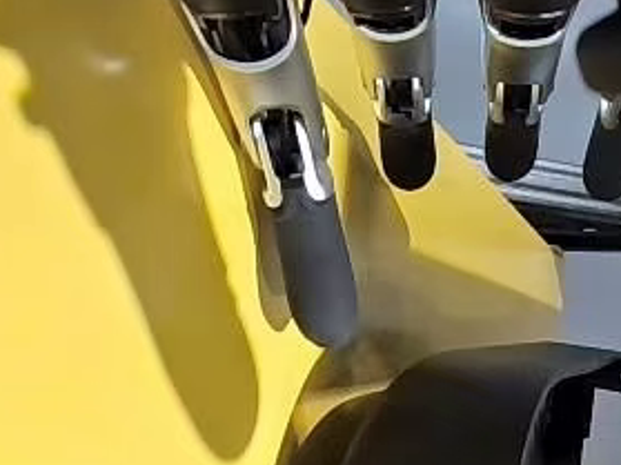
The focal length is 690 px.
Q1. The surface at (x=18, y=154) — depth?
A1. I'd estimate 11.5 centimeters.

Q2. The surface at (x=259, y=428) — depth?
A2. I'd estimate 15.2 centimeters.

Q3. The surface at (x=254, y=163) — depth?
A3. I'd estimate 14.2 centimeters.

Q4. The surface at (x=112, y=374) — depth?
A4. I'd estimate 12.3 centimeters.

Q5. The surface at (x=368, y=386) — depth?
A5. I'd estimate 19.8 centimeters.

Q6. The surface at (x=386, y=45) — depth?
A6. I'd estimate 16.0 centimeters.

